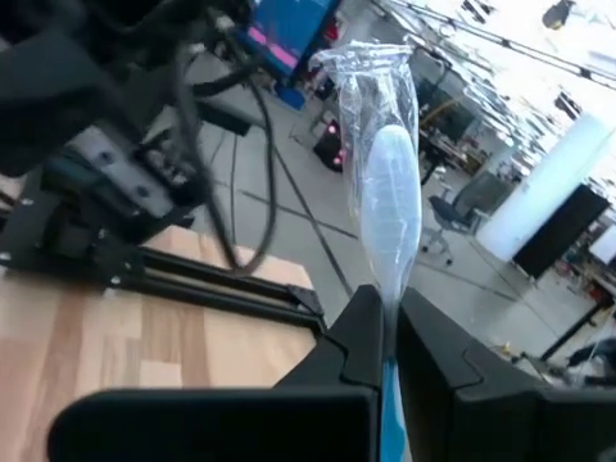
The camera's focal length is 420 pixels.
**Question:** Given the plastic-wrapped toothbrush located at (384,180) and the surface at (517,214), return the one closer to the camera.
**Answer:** plastic-wrapped toothbrush located at (384,180)

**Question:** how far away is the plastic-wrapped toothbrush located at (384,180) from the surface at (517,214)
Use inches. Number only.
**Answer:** 239.3

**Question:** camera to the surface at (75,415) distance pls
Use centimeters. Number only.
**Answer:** 3.7

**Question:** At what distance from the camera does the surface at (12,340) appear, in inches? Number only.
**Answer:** 16.3

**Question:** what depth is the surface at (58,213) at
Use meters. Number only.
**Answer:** 0.491

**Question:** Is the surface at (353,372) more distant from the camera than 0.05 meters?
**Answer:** Yes

